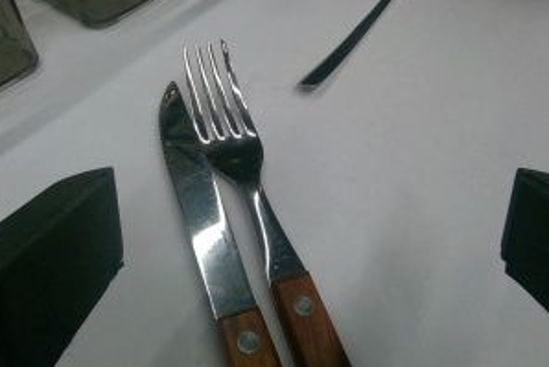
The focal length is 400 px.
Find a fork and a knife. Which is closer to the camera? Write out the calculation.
Fork: pixel (233, 146), depth ≈ 16.3 cm
Knife: pixel (249, 343), depth ≈ 11.0 cm
Compare the depths: 11.0 < 16.3
Closer to the camera: knife
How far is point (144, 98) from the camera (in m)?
0.180
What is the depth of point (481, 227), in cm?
15.4
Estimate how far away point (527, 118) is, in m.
0.194
